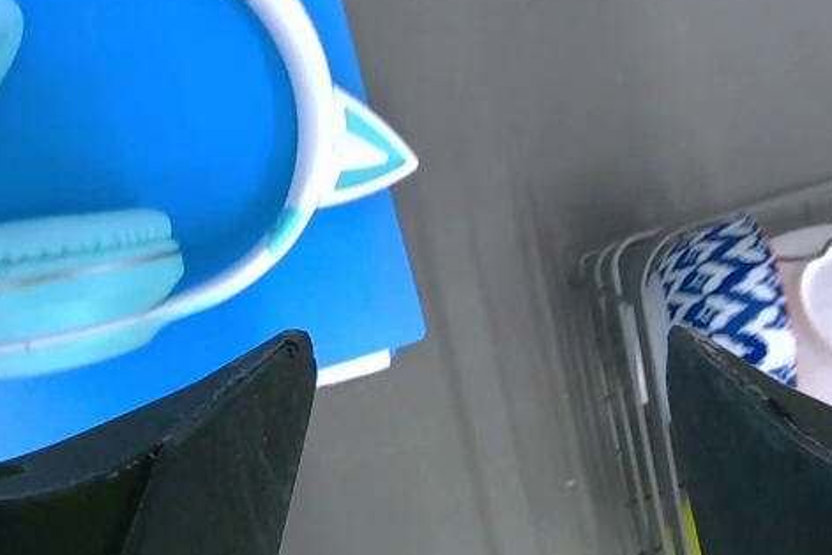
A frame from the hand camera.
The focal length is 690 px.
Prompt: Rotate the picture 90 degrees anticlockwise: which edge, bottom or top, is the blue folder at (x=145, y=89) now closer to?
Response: bottom

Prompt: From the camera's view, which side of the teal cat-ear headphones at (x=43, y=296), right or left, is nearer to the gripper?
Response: right

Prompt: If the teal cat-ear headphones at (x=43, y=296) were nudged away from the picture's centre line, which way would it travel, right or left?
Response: left

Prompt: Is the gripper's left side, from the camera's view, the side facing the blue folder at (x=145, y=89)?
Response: yes

